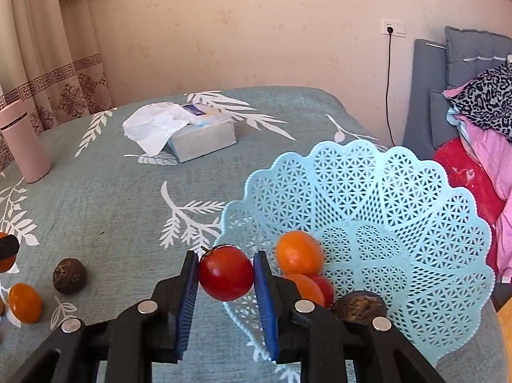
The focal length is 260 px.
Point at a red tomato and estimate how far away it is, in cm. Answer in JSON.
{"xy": [225, 273], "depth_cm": 10.8}
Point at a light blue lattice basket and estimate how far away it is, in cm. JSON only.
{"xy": [413, 189], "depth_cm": 19.4}
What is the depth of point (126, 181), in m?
0.343
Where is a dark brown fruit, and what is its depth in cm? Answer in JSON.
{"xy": [362, 305], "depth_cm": 13.9}
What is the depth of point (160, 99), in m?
0.538
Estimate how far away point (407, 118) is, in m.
1.238
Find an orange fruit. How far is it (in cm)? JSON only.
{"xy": [24, 302], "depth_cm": 17.4}
